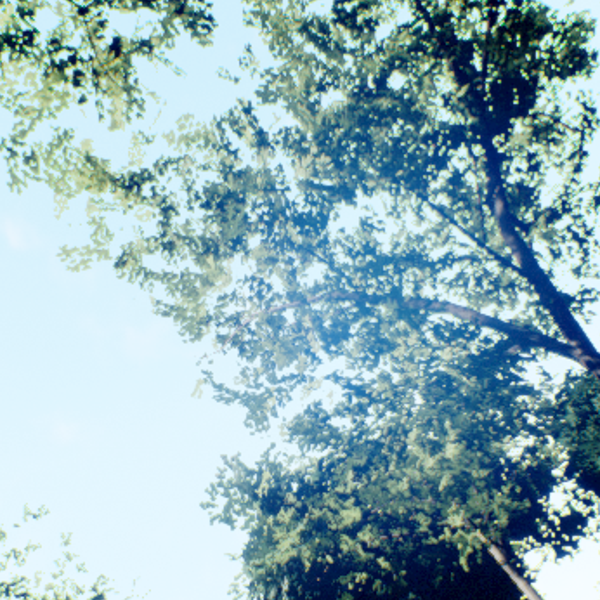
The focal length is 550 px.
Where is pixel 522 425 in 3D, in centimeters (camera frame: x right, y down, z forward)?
(1202, 708, 3019)

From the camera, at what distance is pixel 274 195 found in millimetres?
14170

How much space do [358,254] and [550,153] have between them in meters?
8.79

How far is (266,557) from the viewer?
36461 millimetres

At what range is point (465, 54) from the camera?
61.7ft

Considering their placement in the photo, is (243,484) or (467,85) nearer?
(467,85)

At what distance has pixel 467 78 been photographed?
18.1 m

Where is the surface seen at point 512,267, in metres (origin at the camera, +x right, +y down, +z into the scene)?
(5.83, -0.71, 16.09)

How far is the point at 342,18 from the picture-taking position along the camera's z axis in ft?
49.8

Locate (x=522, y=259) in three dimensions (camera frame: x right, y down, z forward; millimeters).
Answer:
(6403, -989, 16890)

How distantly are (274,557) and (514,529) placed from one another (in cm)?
2434

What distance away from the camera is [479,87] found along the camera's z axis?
756 inches

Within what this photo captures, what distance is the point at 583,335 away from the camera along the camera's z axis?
15.2 metres

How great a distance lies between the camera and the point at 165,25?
10.3m

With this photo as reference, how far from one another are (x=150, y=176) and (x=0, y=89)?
13.3 feet

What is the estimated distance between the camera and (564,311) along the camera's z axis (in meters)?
15.7

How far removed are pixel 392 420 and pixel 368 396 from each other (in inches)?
119

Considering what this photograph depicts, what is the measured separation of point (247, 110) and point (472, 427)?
1076 cm

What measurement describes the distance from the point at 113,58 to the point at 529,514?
46.4m
